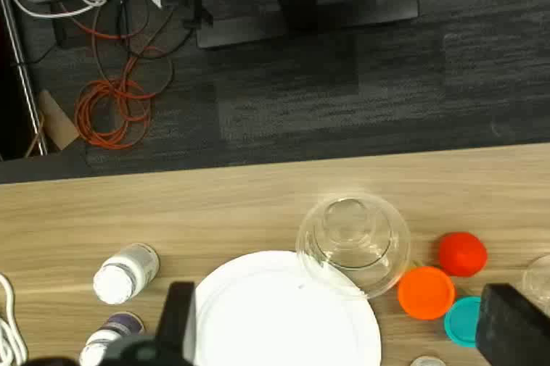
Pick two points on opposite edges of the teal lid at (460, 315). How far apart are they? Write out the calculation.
Actual size ≈ 4.8 cm
Edges: (458, 345), (462, 297)
Apparent size = √((462 − 458)² + (345 − 297)²) = 48 px
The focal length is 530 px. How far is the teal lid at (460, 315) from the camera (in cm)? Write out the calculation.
Distance from the camera = focal length × actual size ÷ apparent size = 530 × 4.8 ÷ 48 = 53.0 cm
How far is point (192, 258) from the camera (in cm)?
59.1
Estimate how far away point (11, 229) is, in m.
0.61
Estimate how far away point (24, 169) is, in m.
1.25
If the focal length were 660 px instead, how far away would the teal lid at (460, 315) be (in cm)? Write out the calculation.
Distance from the camera = focal length × actual size ÷ apparent size = 660 × 4.8 ÷ 48 = 66.0 cm
